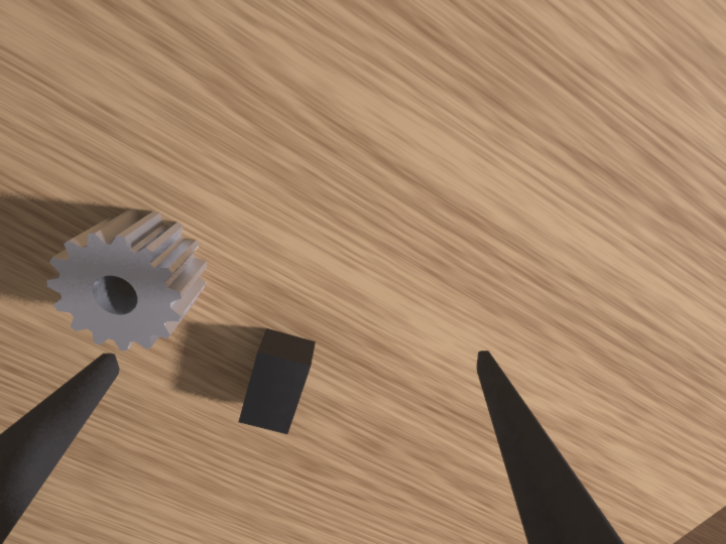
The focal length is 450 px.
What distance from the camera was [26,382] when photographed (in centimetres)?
17.3

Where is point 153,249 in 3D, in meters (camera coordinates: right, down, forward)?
(-0.059, -0.006, 0.126)

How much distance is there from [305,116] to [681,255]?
0.131 m

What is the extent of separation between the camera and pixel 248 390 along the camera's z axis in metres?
0.155

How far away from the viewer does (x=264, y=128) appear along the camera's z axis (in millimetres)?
133

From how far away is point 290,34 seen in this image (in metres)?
0.123

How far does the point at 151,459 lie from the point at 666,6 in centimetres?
23.8

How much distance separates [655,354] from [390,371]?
0.321ft

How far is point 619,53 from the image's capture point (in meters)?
0.124

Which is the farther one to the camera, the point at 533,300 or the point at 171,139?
the point at 533,300

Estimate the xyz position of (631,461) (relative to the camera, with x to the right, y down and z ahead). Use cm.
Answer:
(11.3, 8.0, 18.7)

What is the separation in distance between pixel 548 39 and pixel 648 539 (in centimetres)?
22.1

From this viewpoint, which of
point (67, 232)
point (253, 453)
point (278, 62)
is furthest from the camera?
point (253, 453)

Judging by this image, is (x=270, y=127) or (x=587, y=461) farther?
(x=587, y=461)

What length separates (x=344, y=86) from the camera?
5.05 inches

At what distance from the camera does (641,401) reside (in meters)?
0.174

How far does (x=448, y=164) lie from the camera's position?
5.41 inches
